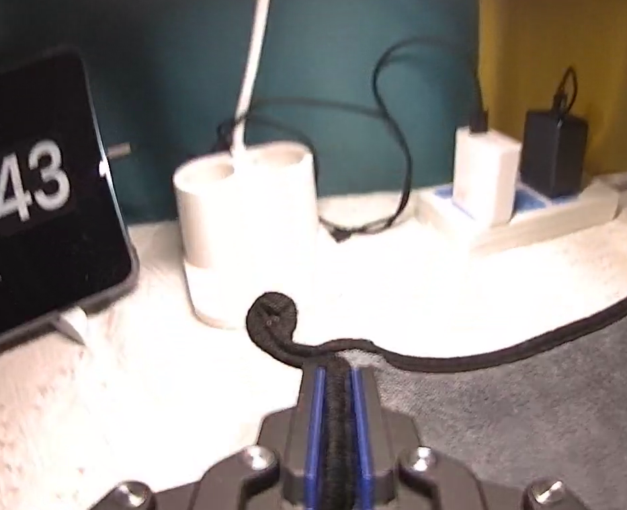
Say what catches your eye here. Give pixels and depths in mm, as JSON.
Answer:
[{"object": "grey towel", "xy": [592, 447], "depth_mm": 134}]

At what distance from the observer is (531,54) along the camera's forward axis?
0.294m

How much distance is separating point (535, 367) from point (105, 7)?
348 mm

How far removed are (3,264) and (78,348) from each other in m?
0.077

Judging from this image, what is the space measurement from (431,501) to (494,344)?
15.6 cm

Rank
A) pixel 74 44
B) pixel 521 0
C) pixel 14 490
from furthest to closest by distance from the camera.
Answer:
pixel 521 0, pixel 74 44, pixel 14 490

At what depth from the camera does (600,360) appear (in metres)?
0.173

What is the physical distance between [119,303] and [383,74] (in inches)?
9.58

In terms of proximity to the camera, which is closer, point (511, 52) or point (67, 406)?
point (67, 406)

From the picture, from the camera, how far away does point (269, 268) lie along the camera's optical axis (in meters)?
0.259

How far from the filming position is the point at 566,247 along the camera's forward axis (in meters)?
0.273

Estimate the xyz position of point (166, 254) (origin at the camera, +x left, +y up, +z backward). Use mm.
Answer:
(111, 1, -298)

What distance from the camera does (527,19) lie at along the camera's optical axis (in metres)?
0.274

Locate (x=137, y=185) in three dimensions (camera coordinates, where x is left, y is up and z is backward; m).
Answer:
(0.139, 0.056, -0.302)

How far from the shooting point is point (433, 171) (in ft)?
1.084

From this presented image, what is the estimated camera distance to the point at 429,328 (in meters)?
0.218

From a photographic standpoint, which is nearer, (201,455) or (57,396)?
(201,455)

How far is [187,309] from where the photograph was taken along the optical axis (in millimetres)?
247
